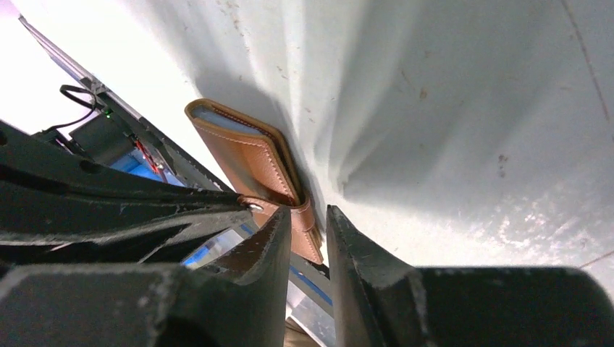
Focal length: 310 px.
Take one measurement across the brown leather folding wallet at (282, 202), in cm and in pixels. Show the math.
Actual size ≈ 11.9 cm
Opposite edges: (222, 105), (320, 263)
Apparent size = √((320 - 222)² + (263 - 105)²) = 186 px
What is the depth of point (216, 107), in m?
0.173
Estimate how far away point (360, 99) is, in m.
0.096
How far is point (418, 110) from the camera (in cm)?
8.4
